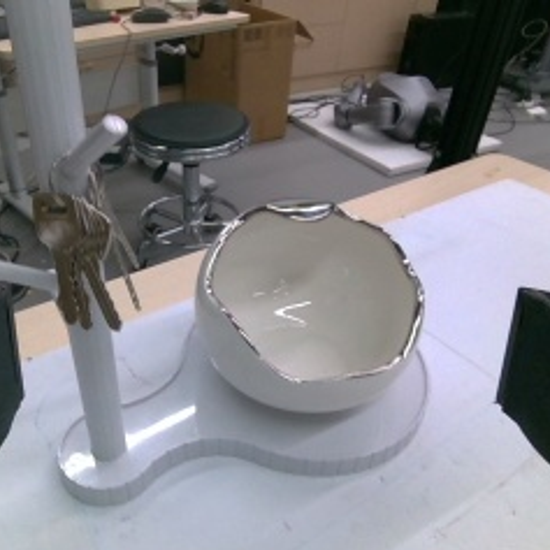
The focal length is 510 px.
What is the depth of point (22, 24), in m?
0.153
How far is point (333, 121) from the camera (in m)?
2.502
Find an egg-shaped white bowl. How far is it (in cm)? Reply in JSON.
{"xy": [309, 293], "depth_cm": 35.5}
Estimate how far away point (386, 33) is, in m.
2.894
